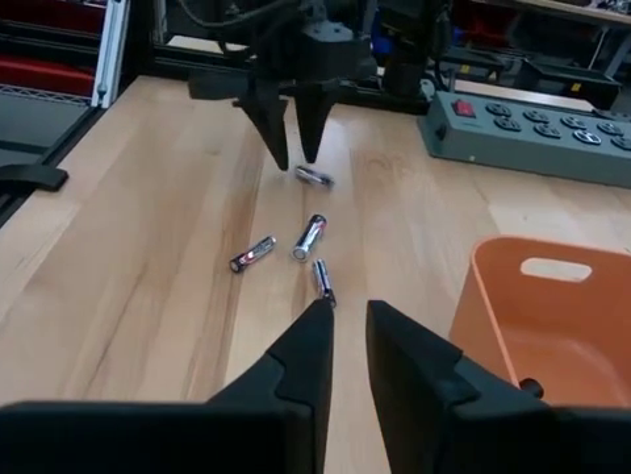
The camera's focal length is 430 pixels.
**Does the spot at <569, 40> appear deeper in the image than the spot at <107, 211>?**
Yes.

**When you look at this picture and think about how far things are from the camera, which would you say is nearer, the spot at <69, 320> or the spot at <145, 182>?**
The spot at <69, 320>.

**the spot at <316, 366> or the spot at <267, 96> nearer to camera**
The spot at <316, 366>.

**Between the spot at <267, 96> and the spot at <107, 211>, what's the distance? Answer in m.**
0.164 metres.

